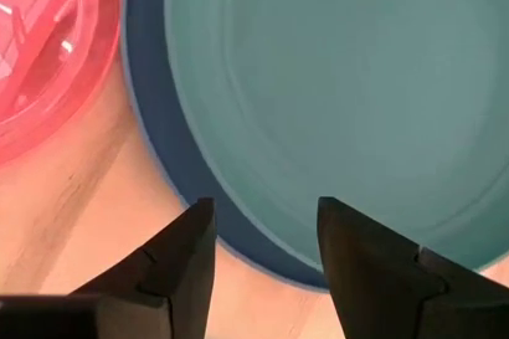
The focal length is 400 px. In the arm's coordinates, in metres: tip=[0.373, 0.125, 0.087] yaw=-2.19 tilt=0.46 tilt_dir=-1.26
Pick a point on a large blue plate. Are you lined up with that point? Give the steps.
Large blue plate: at (165, 153)
Spot straight below the gripper: (229, 193)
Offset right in the picture: about -0.020 m
Offset up in the picture: about 0.014 m
Picture right, in the arm's axes = (cos(yaw), sin(yaw)) = (cos(-2.19), sin(-2.19)) = (-0.580, -0.814)
Picture up, in the arm's axes = (-sin(yaw), cos(yaw)) = (0.814, -0.580)
Move = offset right * picture right + offset up * picture up = -0.020 * (-0.580, -0.814) + 0.014 * (0.814, -0.580) = (0.023, 0.008) m
Goal = tip + move = (0.373, 0.125) + (0.023, 0.008) = (0.396, 0.133) m
Distance to move = sqrt(0.023^2 + 0.008^2) = 0.024 m
Lined up (within 0.02 m)? 0.024 >= 0.02, so no
